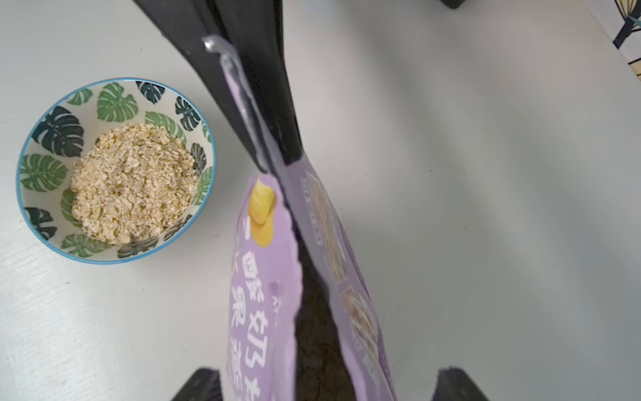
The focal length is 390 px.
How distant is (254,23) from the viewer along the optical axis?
94 mm

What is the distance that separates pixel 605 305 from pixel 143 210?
1.274 feet

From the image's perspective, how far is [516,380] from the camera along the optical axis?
0.318 m

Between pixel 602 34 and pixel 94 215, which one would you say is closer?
pixel 94 215

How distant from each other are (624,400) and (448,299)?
0.532ft

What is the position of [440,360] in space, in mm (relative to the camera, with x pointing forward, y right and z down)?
(314, 95, 116)

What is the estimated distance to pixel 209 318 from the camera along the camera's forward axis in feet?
0.973

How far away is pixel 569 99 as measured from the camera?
0.389 metres

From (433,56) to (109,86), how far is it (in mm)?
290

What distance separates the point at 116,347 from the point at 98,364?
0.014 meters

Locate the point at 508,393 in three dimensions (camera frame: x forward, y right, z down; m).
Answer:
(0.315, 0.148, 0.140)

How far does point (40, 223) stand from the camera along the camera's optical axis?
0.248 m

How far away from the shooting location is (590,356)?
331 mm

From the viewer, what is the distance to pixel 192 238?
0.308m

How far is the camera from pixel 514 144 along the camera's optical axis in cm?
36.8

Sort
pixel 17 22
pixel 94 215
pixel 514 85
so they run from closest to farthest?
pixel 94 215 → pixel 17 22 → pixel 514 85

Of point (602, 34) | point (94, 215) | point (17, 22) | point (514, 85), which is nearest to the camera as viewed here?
point (94, 215)

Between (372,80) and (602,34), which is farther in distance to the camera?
(602,34)

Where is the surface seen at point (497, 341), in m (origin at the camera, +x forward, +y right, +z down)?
(0.324, 0.145, 0.106)

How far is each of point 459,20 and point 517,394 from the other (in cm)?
32.9

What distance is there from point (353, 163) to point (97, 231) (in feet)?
0.657

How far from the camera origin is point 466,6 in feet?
1.308

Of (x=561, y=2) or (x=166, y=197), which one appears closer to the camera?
(x=166, y=197)
